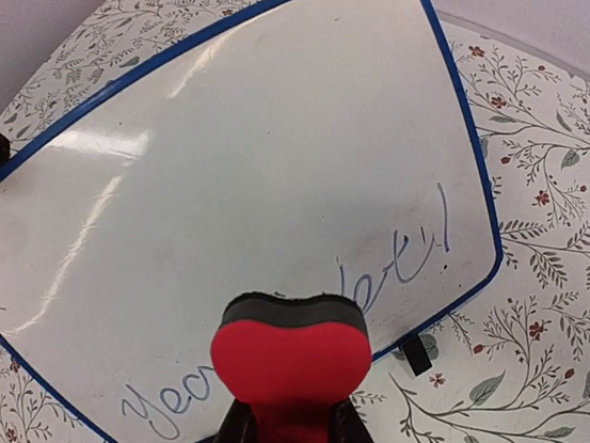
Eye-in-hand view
Let me know the depth of the spot at pixel (137, 233). In millimetres, please. Digits only.
Answer: 160
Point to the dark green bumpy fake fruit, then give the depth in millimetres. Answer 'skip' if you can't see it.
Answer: skip
Find a red eraser. Give the pixel, then the depth in millimetres. Answer 'skip' if you can't see it.
Answer: (291, 354), 80 mm
Distance of the spot at pixel (178, 79) from the lens in millimetres? Digits only.
Answer: 142
